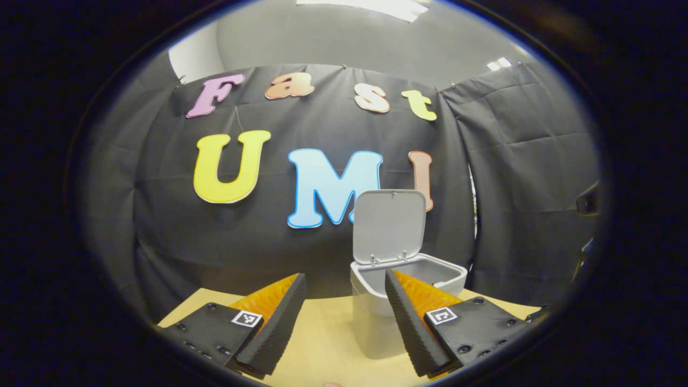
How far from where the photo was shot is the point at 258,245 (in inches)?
22.67

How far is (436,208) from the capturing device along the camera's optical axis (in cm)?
84.8

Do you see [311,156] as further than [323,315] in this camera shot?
Yes

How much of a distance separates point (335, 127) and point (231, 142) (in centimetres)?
47.6

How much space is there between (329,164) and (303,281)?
23.15 inches

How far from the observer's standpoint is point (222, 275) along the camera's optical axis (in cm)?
52.0

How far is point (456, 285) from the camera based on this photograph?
0.238m

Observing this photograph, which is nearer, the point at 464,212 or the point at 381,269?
the point at 381,269

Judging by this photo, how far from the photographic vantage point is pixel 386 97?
0.855 meters

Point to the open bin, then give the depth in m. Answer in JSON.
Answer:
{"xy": [386, 312], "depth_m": 0.219}

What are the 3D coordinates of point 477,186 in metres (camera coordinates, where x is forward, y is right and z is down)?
(0.855, 0.862, -0.083)

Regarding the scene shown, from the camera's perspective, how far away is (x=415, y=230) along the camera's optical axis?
459 mm

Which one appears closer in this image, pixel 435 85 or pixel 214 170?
pixel 214 170

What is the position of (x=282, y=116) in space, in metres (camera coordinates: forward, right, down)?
(0.675, -0.272, -0.420)

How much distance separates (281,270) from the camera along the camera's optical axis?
58.6 cm

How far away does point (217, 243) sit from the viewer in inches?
20.91

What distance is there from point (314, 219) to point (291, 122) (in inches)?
19.40

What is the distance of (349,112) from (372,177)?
39.8 centimetres
